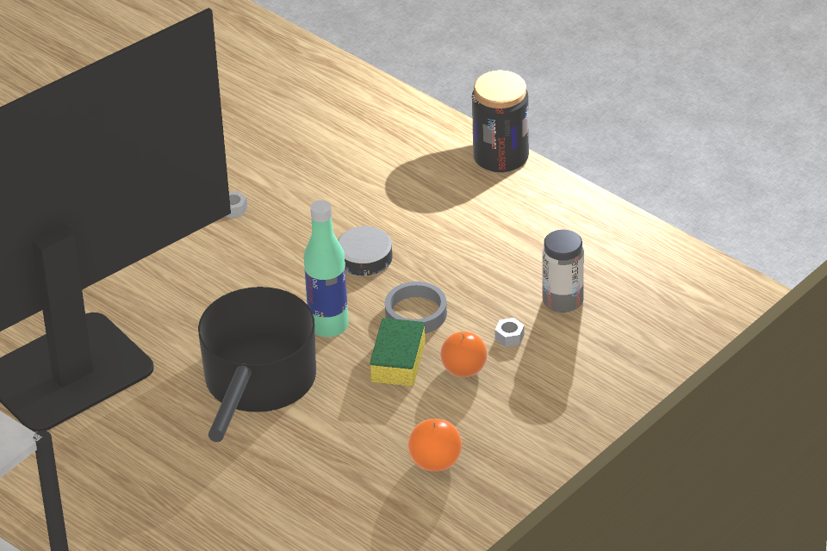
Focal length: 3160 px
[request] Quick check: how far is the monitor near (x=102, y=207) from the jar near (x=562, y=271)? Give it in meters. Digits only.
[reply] 0.69
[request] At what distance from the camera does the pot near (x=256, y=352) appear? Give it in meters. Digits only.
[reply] 4.69
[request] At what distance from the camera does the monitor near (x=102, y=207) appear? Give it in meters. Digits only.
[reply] 4.53
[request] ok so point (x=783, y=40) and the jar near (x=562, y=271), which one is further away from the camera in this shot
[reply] point (x=783, y=40)
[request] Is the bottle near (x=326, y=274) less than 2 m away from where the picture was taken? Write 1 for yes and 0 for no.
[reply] 0
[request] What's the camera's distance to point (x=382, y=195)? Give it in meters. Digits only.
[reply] 4.95
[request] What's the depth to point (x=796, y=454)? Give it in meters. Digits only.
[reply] 4.81
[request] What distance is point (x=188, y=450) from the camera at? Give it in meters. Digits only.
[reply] 4.55
